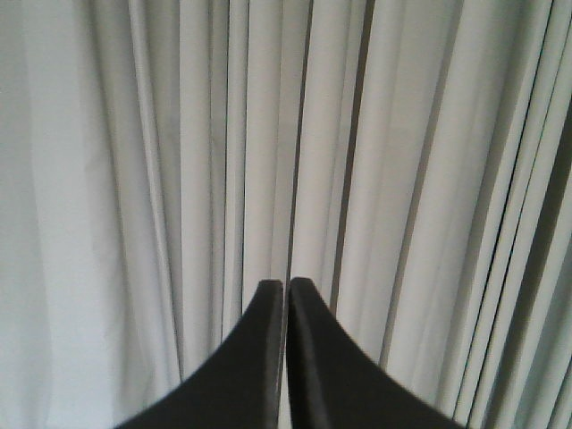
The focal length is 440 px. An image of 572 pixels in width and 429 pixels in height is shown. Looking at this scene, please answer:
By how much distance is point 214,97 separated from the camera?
0.86m

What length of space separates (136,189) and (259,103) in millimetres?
306

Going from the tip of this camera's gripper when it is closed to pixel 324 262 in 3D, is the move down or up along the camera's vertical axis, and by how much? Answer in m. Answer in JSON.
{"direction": "down", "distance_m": 0.106}

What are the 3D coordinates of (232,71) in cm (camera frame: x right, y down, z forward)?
(-9.4, -23.1, 79.6)

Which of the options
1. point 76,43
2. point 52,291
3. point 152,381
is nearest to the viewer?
point 76,43

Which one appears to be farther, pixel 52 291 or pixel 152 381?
pixel 152 381

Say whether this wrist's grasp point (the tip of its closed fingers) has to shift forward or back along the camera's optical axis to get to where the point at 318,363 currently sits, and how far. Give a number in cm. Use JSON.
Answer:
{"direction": "back", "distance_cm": 4.3}

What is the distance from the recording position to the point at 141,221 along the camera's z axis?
2.994 feet

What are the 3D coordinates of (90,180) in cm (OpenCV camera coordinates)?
(-35.1, -3.6, 80.4)

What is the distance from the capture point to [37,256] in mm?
858

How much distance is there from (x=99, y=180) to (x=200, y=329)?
41.4 cm

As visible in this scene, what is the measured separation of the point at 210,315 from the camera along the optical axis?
1.03 m

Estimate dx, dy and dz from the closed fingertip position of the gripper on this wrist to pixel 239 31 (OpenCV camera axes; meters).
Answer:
(-0.079, -0.321, 0.650)

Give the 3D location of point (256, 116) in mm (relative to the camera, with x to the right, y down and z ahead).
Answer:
(-54, -154, 818)

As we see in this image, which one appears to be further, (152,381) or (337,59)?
(152,381)

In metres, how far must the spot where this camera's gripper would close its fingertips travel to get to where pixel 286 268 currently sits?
0.87

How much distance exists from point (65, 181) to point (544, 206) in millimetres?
906

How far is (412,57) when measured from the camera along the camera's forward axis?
0.80m

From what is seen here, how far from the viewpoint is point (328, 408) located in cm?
6.3

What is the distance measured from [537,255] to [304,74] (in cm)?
58.6

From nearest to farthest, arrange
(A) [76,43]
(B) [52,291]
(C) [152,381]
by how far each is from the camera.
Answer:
(A) [76,43]
(B) [52,291]
(C) [152,381]

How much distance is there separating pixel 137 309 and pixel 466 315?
69.4 cm

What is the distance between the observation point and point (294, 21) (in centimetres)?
79.7

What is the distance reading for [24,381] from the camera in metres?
0.89

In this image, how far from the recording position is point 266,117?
0.83 m

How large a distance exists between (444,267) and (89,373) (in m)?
0.76
